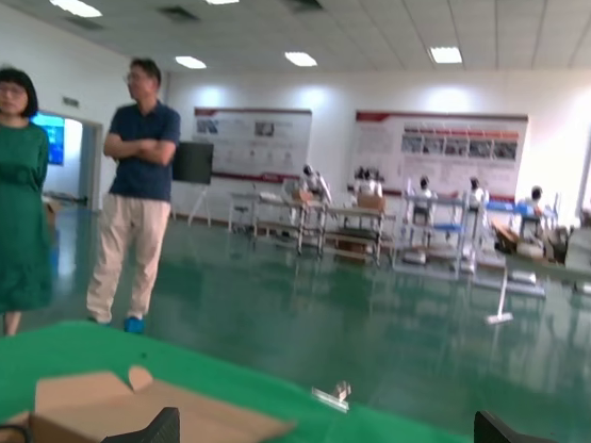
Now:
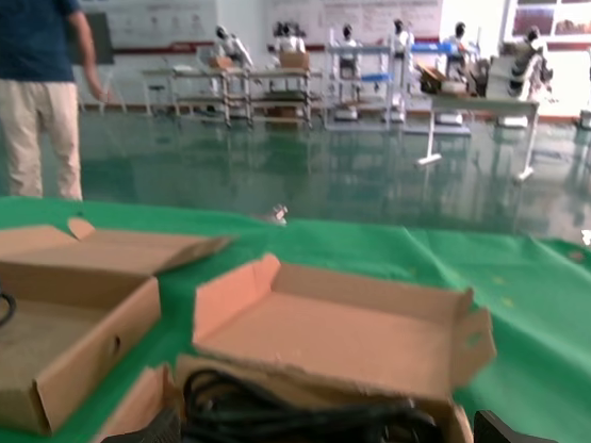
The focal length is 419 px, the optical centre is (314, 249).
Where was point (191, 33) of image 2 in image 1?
[281, 167]
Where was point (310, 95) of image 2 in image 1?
[381, 235]
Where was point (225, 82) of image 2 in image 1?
[303, 213]
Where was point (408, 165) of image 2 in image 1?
[475, 319]
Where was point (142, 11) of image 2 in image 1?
[243, 145]
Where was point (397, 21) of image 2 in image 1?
[473, 179]
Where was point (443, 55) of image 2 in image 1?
[518, 215]
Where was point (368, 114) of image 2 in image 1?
[438, 260]
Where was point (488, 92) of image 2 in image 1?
[567, 260]
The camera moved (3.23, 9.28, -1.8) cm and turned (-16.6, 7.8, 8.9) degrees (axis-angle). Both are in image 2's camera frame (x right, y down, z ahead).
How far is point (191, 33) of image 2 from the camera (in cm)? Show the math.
Match in image 1: (281, 167)
Lens distortion: small
Corrected for the turn = (281, 167) rotated by (16.6, -7.8, -8.9) degrees = (191, 38)
Disparity in y = 38 − 33 = 5 px, too small to triangulate
Depth by eye ≈ 500.0 cm
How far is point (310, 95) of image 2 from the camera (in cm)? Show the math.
Match in image 1: (381, 235)
Lens distortion: small
Corrected for the turn = (381, 235) rotated by (16.6, -7.8, -8.9) degrees = (312, 104)
Disparity in y = 104 − 95 = 9 px, too small to triangulate
Depth by eye ≈ 416.3 cm
